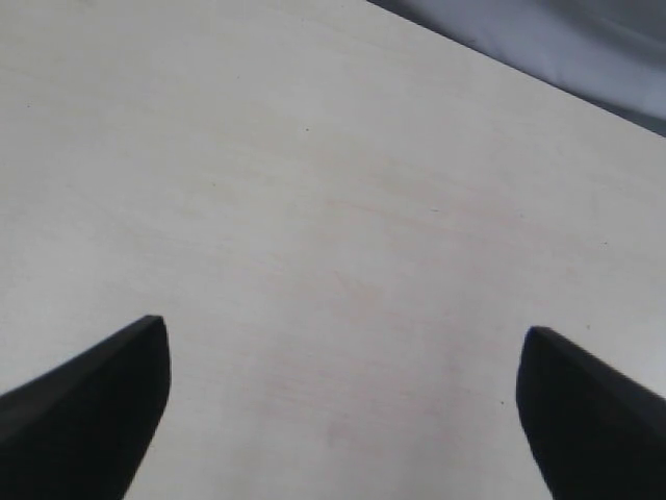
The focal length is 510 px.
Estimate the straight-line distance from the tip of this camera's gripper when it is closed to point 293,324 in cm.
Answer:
26.9

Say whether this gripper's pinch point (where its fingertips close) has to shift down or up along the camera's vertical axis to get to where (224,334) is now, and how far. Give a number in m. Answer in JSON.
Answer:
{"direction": "down", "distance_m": 0.041}

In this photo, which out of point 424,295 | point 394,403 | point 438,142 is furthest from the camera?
point 438,142

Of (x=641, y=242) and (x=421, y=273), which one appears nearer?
(x=421, y=273)

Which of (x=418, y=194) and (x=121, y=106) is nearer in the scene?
(x=121, y=106)

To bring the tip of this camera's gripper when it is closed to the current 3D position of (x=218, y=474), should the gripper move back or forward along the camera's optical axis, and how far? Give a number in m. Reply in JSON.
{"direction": "forward", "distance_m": 0.220}

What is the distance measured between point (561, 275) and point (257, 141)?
0.986ft

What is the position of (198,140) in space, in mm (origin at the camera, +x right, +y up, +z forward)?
(-106, 71, 407)

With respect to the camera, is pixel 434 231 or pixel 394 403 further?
pixel 434 231

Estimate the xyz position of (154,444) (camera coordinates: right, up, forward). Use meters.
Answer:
(-0.115, -0.138, 0.334)

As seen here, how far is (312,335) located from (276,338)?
2.8 centimetres

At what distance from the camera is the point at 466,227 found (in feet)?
1.509

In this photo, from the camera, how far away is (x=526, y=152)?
1.669 ft

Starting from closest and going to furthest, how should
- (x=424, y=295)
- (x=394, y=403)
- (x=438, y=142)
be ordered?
(x=394, y=403) → (x=424, y=295) → (x=438, y=142)

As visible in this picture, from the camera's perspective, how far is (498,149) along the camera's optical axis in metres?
0.499

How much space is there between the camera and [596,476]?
0.293 feet

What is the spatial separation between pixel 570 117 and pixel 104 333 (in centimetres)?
48.6

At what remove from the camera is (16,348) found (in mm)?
327

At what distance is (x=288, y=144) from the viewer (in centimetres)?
43.1

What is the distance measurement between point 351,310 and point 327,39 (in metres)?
0.252

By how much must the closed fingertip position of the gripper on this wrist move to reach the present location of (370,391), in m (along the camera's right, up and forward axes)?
(0.028, -0.088, 0.267)

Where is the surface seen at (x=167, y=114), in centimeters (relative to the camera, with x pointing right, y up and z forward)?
(-13.0, 9.1, 40.6)

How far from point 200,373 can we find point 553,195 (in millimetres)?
364

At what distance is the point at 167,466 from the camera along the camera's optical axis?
33.3 cm

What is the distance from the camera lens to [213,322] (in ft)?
1.208

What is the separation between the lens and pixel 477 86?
0.516 meters

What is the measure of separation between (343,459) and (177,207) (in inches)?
8.64
